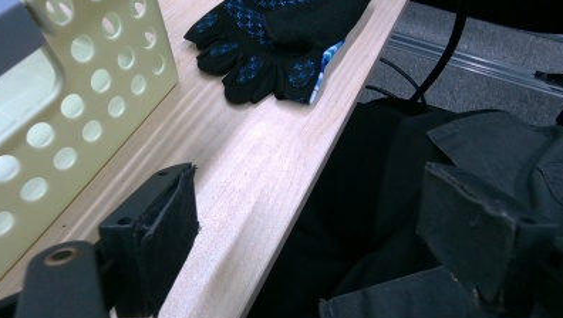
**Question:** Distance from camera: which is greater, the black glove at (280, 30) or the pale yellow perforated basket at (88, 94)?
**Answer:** the black glove

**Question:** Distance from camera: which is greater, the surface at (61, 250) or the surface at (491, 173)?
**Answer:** the surface at (491, 173)

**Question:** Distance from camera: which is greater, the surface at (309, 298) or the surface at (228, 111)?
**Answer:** the surface at (309, 298)

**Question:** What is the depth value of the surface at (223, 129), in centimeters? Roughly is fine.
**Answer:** 16 centimetres

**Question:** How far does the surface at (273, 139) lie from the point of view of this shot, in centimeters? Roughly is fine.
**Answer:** 16 centimetres

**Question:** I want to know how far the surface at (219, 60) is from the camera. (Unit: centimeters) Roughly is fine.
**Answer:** 18 centimetres

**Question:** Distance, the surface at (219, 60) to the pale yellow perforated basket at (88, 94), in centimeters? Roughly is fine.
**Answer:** 8 centimetres

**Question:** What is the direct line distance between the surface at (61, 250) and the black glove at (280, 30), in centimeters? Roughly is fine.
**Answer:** 16 centimetres

